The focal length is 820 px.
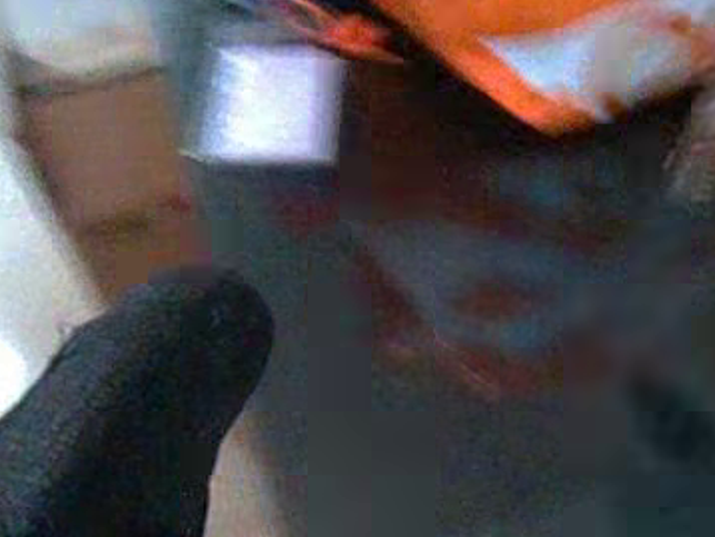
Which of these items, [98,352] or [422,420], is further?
[422,420]

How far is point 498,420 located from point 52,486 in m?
0.253

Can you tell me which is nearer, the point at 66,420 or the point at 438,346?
the point at 66,420

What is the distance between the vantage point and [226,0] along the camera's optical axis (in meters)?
0.480

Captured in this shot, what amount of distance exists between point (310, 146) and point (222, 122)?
0.160 ft

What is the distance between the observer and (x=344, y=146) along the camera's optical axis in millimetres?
395

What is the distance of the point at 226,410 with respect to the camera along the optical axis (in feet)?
0.301

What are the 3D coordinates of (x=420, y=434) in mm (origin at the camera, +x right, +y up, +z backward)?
(23, -62, -302)

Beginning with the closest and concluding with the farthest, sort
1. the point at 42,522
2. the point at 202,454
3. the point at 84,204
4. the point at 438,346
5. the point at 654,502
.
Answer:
1. the point at 42,522
2. the point at 202,454
3. the point at 654,502
4. the point at 438,346
5. the point at 84,204

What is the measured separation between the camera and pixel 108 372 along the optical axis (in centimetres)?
7.4

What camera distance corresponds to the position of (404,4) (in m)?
0.389

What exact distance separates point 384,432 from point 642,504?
3.78 inches

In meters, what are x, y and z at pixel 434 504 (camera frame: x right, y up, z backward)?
(0.027, -0.083, -0.286)

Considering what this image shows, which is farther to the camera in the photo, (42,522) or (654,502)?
(654,502)

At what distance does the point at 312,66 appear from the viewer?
1.419ft

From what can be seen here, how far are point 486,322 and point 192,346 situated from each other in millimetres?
254

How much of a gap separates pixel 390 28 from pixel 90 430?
15.79 inches

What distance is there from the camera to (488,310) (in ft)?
1.087

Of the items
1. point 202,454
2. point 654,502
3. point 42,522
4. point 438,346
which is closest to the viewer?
point 42,522

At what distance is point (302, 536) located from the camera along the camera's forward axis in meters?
0.283

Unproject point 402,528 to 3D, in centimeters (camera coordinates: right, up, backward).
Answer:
(1.6, -9.0, -28.1)

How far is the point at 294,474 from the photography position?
29.7cm

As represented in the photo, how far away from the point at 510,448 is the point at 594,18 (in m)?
0.182
